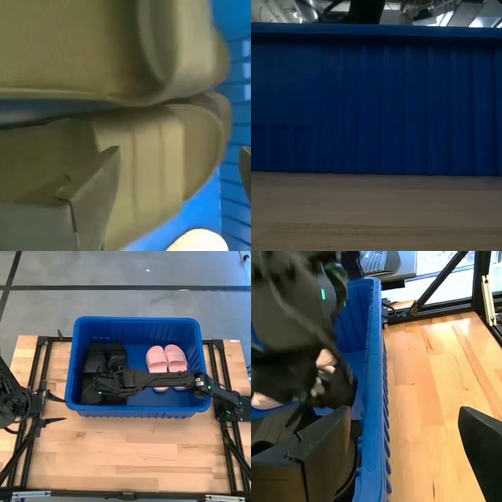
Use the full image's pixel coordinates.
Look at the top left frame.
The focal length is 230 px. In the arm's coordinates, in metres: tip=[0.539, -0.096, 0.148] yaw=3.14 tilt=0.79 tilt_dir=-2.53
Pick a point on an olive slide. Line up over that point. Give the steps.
Olive slide: pixel (145, 160)
Going straight down, the gripper lands at: (119, 155)
Gap right in the image ~ 0.023 m
Gap up in the image ~ -0.005 m
Image right, in the arm's axes = (cos(yaw), sin(yaw)) = (cos(3.14), sin(3.14)) = (-1.000, 0.002)
Image up, in the arm's axes = (-sin(yaw), cos(yaw)) = (-0.002, -1.000)
Move = gap right * image right + gap up * image up = 0.023 * (-1.000, 0.002) + (-0.005) * (-0.002, -1.000) = (-0.023, 0.005) m
Target = tip + move = (0.539, -0.096) + (-0.023, 0.005) = (0.516, -0.091) m
Length of the move = sqrt((-0.023)**2 + 0.005**2) = 0.024 m
Lined up to begin with (within 0.02 m)? 0.024 >= 0.02, so no
